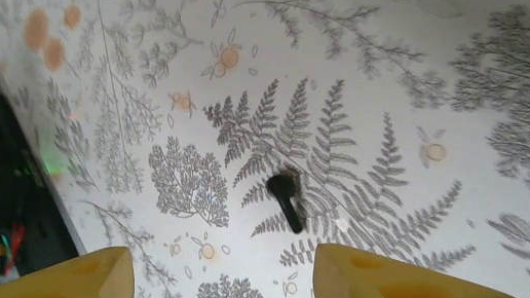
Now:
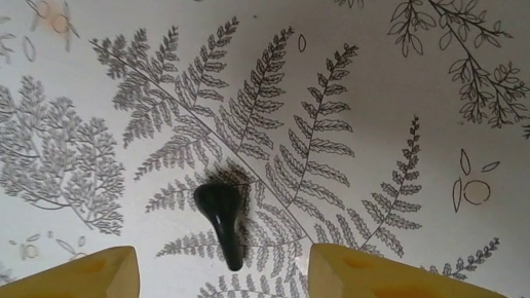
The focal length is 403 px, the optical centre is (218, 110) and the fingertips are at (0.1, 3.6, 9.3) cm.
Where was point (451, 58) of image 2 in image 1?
[396, 74]
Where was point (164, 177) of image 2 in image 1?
[250, 181]
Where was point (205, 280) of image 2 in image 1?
[283, 247]
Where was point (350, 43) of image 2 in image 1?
[339, 79]
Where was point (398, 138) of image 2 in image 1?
[379, 127]
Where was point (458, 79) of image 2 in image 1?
[404, 85]
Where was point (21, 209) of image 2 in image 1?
[169, 220]
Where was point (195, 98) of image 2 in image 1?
[261, 129]
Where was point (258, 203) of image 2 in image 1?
[306, 187]
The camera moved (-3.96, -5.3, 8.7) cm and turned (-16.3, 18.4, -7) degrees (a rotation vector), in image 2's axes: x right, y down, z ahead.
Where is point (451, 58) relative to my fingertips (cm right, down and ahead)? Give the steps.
Match in image 1: (396, 74)
Lens distortion: small
With the camera's turn undone = (396, 74) rotated by (16.3, -18.4, 7) degrees = (272, -26)
Parallax in x = 272 - 451 = -179 px
Pixels from centre = 272 - 218 = 54 px
Depth = (focal length * move right - pixels from centre * move ahead) / parallax = (403 * (-3.96) - 54 * 8.7) / (-179) = (-1595.88 - 469.8) / (-179) = -2065.68 / (-179) = 11.5 cm
Right of the camera = (x - centre x) * depth / focal length = (451 - 218) * 11.5 / 403 = 6.6 cm
Down from the camera = (y - centre y) * depth / focal length = (58 - 110) * 11.5 / 403 = -1.5 cm
From the fingertips = (right, down, depth) - fingertips = (6.6, -1.5, 11.5) - (0.1, 3.6, 9.3) = (6.5, -5.1, 2.2) cm
Between the fingers? no
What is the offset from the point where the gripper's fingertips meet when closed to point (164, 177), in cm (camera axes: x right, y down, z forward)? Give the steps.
Match in image 1: (250, 181)
Lens distortion: small
With the camera's turn undone = (250, 181) rotated by (16.3, -18.4, 7) degrees = (116, 60)
Parallax in y = 60 - 177 = -117 px
Pixels from centre = 60 - 110 = -50 px
Depth = (focal length * move down - pixels from centre * move ahead) / parallax = (403 * (-5.3) - (-50) * 8.7) / (-117) = (-2135.9 - (-435)) / (-117) = -1700.9 / (-117) = 14.5 cm
Right of the camera = (x - centre x) * depth / focal length = (164 - 218) * 14.5 / 403 = -1.9 cm
Down from the camera = (y - centre y) * depth / focal length = (177 - 110) * 14.5 / 403 = 2.4 cm
From the fingertips = (right, down, depth) - fingertips = (-1.9, 2.4, 14.5) - (0.1, 3.6, 9.3) = (-2.0, -1.2, 5.2) cm
Between the fingers? no
